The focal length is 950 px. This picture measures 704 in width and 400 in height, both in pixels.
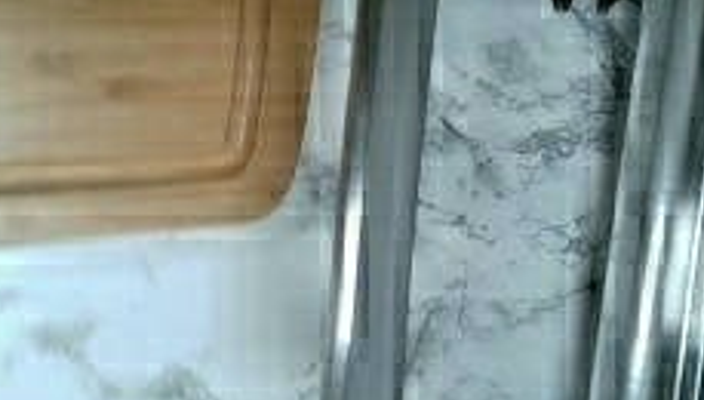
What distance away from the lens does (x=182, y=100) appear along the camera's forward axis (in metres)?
0.284

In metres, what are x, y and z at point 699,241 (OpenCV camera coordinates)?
(0.120, 0.015, 0.322)

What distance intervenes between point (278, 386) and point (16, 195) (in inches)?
4.28

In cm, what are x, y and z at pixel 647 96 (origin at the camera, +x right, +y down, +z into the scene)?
(10.7, -3.7, 33.6)

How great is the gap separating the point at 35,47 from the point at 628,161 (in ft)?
0.692

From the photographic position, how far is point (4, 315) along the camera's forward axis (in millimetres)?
294

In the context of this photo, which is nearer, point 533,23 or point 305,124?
point 305,124

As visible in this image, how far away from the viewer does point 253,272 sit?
0.318m

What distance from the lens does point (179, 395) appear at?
316 millimetres

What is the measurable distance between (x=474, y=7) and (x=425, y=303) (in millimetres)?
108

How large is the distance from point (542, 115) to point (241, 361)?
0.460ft

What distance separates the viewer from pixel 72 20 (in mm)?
270

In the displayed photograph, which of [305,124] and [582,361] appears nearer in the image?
[305,124]

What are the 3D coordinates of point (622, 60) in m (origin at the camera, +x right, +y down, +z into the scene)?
(0.105, -0.054, 0.359)

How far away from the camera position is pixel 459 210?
343 mm

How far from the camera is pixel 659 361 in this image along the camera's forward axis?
32.8 cm

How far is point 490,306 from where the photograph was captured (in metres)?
0.352

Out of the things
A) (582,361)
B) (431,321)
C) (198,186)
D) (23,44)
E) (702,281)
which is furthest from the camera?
(582,361)

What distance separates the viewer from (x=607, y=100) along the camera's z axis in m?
0.358

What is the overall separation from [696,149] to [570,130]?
51 millimetres

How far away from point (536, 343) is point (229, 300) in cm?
12.1

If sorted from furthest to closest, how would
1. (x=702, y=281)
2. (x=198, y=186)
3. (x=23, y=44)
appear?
1. (x=702, y=281)
2. (x=198, y=186)
3. (x=23, y=44)
